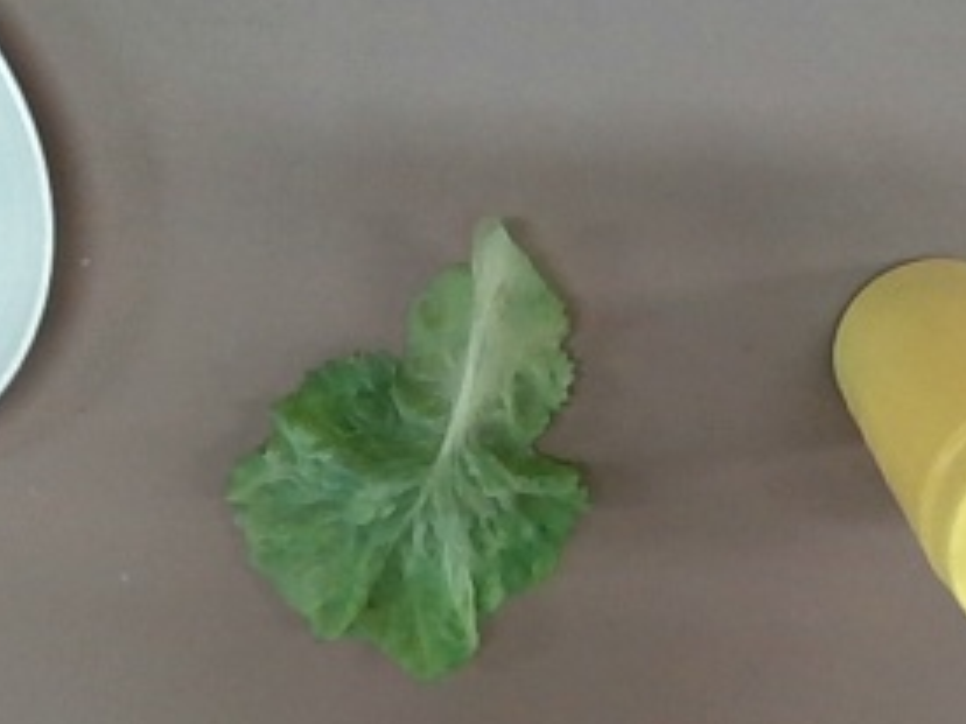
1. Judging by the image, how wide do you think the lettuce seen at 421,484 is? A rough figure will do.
Somewhere near 14 cm.
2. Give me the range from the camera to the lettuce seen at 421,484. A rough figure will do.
Close to 48 cm.
